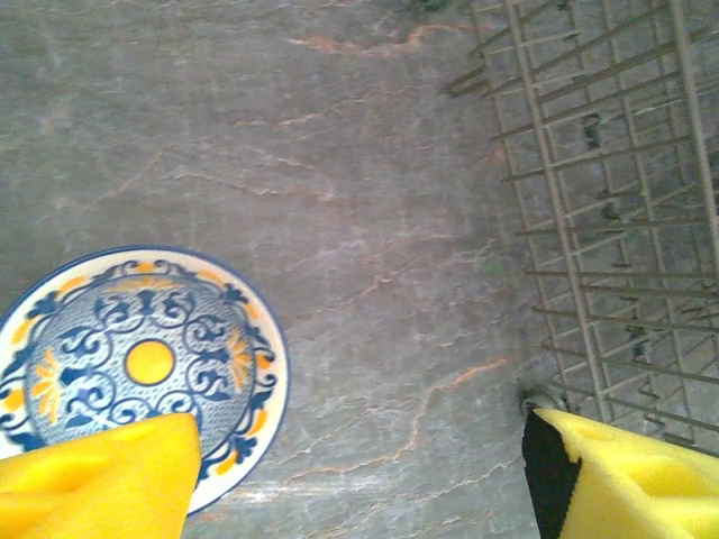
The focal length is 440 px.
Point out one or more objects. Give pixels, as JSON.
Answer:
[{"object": "grey wire dish rack", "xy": [612, 213]}]

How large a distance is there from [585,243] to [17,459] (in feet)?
1.405

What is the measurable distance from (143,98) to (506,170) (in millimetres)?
269

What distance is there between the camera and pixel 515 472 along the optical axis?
362mm

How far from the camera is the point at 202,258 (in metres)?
0.195

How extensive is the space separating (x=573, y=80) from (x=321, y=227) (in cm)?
28.2

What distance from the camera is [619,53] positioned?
426 millimetres

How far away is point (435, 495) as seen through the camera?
1.078 ft

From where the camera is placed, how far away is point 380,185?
31.1 centimetres

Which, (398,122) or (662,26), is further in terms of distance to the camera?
(662,26)

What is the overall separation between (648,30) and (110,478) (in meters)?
0.578

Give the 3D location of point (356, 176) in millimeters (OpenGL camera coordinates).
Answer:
(2, 64, -303)

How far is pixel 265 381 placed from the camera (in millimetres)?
218

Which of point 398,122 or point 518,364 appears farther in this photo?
point 518,364

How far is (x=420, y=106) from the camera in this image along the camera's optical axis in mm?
326

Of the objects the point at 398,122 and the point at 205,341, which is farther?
the point at 398,122

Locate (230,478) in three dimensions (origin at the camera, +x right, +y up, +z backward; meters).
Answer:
(-0.057, -0.097, -0.204)

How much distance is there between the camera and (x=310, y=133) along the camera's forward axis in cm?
28.9
